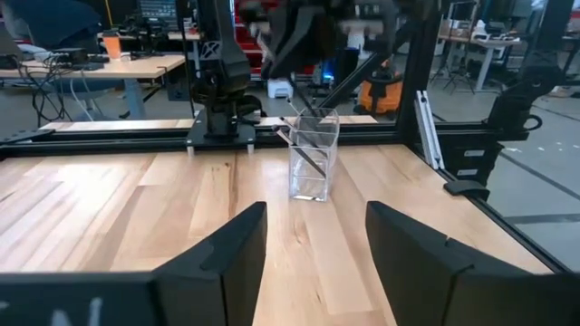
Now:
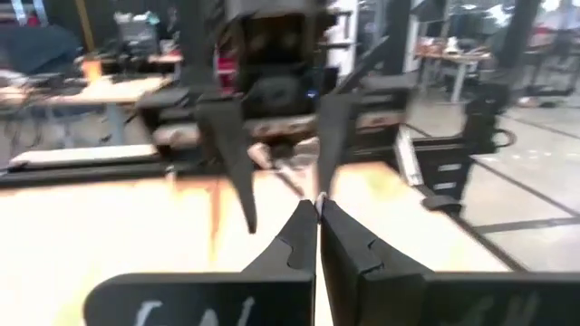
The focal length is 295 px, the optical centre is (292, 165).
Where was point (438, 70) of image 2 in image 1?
[463, 55]
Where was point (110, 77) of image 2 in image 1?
[129, 53]
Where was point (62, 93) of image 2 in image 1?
[83, 68]
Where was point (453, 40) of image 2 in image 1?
[482, 23]
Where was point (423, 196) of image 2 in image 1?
[447, 181]
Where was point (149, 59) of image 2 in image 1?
[168, 36]
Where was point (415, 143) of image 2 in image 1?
[438, 127]
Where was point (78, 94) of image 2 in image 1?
[99, 69]
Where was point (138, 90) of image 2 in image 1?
[157, 66]
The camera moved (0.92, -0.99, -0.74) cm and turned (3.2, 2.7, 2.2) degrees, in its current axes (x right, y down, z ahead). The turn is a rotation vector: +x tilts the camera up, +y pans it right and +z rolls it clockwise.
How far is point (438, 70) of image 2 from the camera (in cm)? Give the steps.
Match in image 1: (463, 55)
Lens distortion: small
Corrected for the turn = (463, 55) rotated by (-3.2, -2.7, -2.2) degrees = (438, 70)
Shift in x = 438 - 438 = 0 px, too small to triangulate
Depth: about 453.4 cm
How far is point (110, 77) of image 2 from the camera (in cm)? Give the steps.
Match in image 1: (129, 53)
Lens distortion: small
Corrected for the turn = (129, 53) rotated by (-3.2, -2.7, -2.2) degrees = (110, 75)
Shift in y = 75 - 77 = -2 px, too small to triangulate
Depth: about 200.1 cm
